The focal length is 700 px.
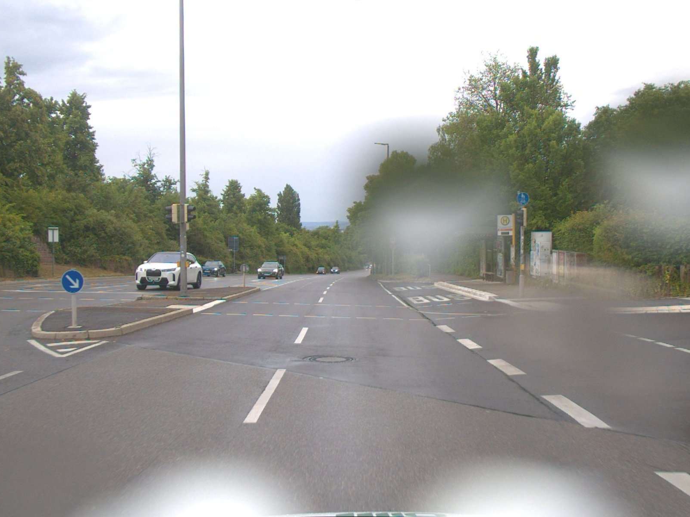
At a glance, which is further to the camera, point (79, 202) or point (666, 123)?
point (79, 202)

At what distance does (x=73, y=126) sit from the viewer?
7765 centimetres

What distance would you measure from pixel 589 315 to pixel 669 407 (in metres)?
9.96

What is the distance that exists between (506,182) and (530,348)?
22973mm

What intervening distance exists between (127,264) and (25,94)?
13180 millimetres

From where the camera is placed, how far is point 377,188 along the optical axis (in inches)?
2292

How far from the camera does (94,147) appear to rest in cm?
7973

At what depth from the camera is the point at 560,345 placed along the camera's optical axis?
12.2 m

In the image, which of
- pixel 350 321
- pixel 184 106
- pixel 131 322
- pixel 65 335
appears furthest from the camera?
pixel 184 106

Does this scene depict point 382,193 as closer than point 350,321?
No

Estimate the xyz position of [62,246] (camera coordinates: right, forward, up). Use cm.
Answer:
(-1992, 4936, 81)

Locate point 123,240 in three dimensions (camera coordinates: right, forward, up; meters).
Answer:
(-16.67, 52.61, 1.27)

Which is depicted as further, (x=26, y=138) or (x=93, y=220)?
(x=93, y=220)

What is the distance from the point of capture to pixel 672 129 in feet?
93.7

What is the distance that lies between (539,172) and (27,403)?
93.3ft

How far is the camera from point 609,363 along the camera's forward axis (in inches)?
393

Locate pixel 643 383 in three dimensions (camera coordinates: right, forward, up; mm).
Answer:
(3646, 8471, -1460)

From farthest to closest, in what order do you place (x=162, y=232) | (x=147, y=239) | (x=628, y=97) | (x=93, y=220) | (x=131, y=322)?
1. (x=162, y=232)
2. (x=147, y=239)
3. (x=93, y=220)
4. (x=628, y=97)
5. (x=131, y=322)

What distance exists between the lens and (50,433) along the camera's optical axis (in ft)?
20.1

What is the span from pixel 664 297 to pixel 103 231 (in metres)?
41.2

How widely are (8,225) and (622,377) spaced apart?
36152 mm

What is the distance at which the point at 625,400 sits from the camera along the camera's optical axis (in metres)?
7.71

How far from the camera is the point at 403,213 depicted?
57.4 meters
